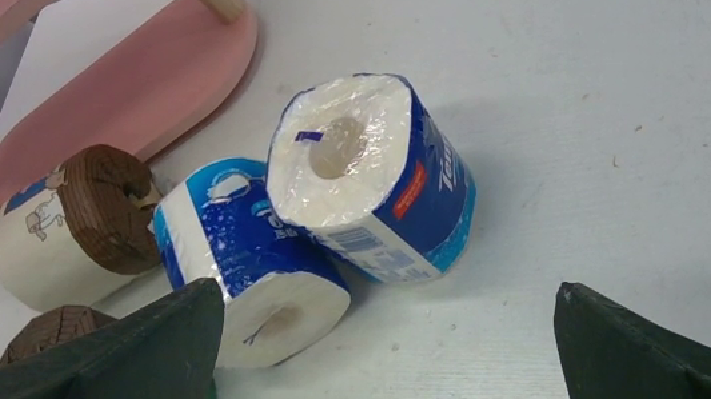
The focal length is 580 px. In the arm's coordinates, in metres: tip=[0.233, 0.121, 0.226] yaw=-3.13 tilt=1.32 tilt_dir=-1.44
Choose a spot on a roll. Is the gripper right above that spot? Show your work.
Roll: pixel (368, 183)
Where the gripper would land: (558, 397)
Gap right in the picture ≈ -0.072 m
Gap up in the picture ≈ 0.107 m
Picture right, in the arm's axes = (cos(yaw), sin(yaw)) = (cos(-3.13), sin(-3.13)) = (-1.000, -0.012)
Picture up, in the arm's axes = (-sin(yaw), cos(yaw)) = (0.012, -1.000)
Move = gap right × picture right + gap up × picture up = -0.072 × (-1.000, -0.012) + 0.107 × (0.012, -1.000) = (0.073, -0.106) m
Target = tip + move = (0.233, 0.121) + (0.073, -0.106) = (0.306, 0.015) m
Length of the move = √(0.073² + (-0.106)²) = 0.129 m
Lined up (within 0.02 m)? 0.129 ≥ 0.02, so no
